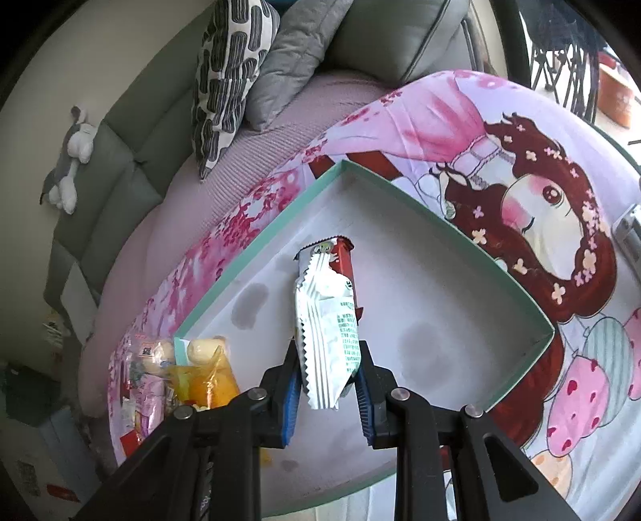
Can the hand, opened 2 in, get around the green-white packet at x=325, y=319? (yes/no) yes
